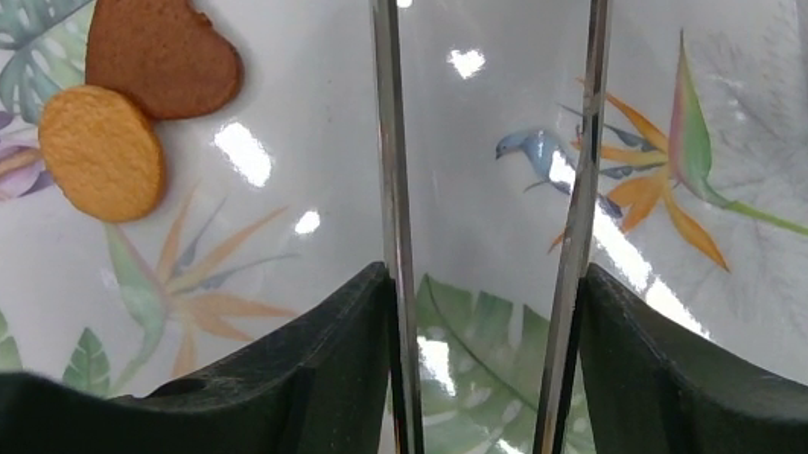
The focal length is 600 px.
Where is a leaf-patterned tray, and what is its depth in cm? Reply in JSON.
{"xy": [741, 217], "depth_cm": 19.2}
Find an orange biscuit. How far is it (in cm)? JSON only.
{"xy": [99, 142], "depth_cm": 18.0}
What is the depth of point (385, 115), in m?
0.190
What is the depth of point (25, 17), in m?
0.191
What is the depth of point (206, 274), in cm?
19.4
